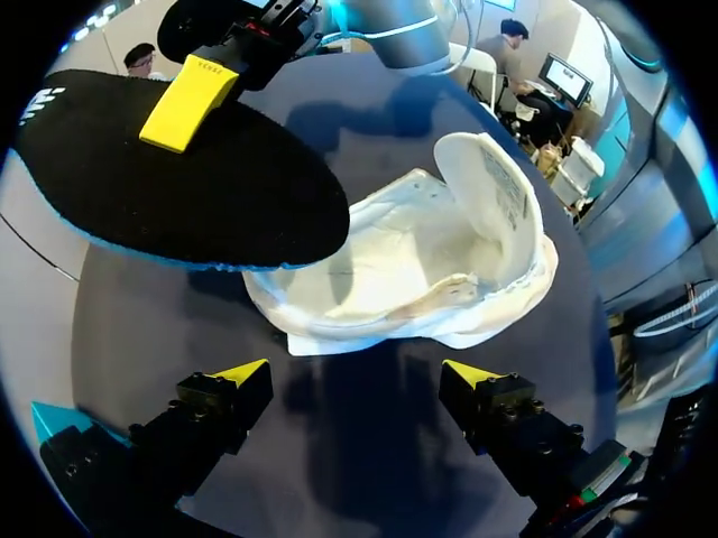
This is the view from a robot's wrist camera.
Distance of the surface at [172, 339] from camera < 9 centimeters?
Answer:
no
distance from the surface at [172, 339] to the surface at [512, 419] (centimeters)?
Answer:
30.5 centimeters
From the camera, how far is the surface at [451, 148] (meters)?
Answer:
0.100 meters
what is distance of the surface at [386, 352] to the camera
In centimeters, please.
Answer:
20.5 centimeters
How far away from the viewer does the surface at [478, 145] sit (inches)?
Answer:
3.3 inches
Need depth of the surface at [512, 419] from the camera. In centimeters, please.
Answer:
5.1 centimeters
